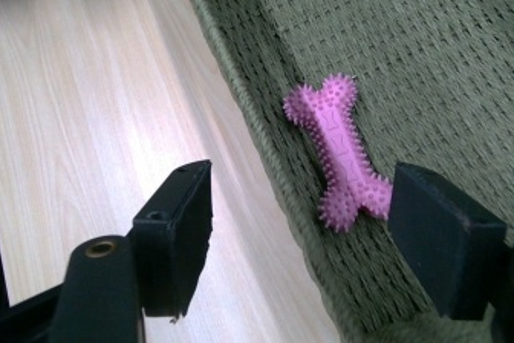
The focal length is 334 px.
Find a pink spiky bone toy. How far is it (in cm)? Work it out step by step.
Position in the image: (338, 155)
Edge pixels: (318, 90), (359, 210)
Apparent size = √((359 − 318)² + (210 − 90)²) = 127 px
True size ≈ 9.6 cm
Depth = focal length × true size / apparent size = 334 × 9.6 / 127 = 25.2 cm
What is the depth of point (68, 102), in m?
0.32
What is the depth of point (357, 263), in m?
0.25
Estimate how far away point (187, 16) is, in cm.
33.1
